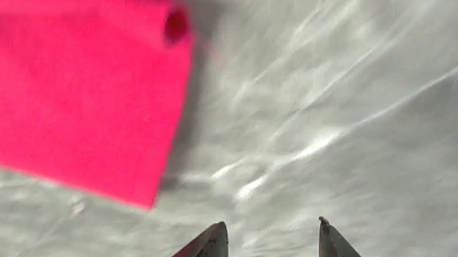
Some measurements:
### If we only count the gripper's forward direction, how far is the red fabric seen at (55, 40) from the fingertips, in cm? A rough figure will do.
The red fabric seen at (55, 40): 7 cm.

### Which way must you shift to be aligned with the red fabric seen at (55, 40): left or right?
I'm going with left.

